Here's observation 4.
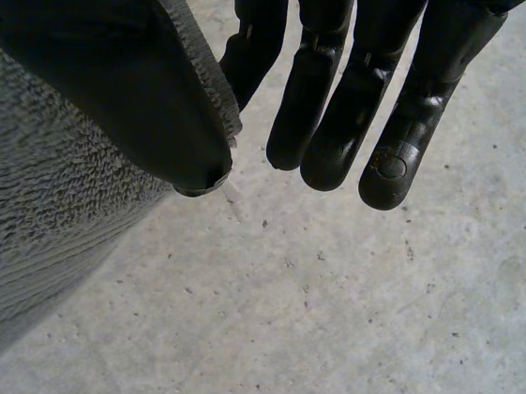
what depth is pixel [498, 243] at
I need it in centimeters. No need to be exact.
71 centimeters.

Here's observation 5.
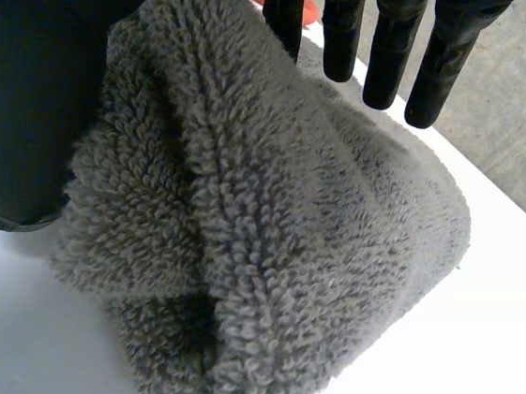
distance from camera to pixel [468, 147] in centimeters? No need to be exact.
63 centimeters.

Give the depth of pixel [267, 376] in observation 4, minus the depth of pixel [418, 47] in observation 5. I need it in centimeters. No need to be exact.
-11 centimeters.

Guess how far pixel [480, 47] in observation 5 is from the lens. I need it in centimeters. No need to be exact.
61 centimeters.

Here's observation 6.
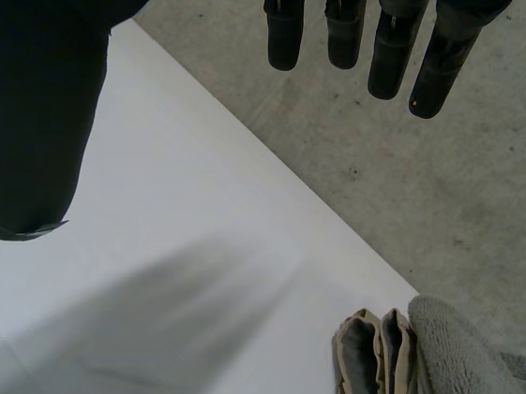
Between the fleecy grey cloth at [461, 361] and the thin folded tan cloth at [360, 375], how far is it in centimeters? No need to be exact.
9 centimeters.

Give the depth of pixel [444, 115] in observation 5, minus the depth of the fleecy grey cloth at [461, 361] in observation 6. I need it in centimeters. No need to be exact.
40 centimeters.

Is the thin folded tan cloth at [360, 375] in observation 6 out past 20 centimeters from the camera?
Yes.

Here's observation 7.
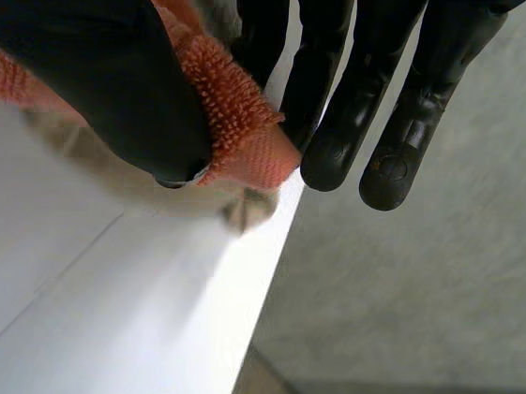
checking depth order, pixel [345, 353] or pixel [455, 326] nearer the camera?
Pixel [455, 326].

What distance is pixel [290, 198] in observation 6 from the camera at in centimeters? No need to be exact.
57 centimeters.

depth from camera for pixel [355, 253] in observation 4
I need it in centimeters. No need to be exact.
62 centimeters.

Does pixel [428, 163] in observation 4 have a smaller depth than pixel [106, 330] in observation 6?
No.

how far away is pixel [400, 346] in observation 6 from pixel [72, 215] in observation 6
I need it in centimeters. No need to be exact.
27 centimeters.

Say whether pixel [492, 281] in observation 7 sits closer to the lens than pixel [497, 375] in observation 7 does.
Yes.

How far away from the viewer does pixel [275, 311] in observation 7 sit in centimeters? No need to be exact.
108 centimeters.

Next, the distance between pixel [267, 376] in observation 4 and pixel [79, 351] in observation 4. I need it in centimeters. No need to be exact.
27 centimeters.

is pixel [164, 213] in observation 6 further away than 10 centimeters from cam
Yes.

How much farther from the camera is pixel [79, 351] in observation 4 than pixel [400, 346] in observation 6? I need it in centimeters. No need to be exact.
20 centimeters.

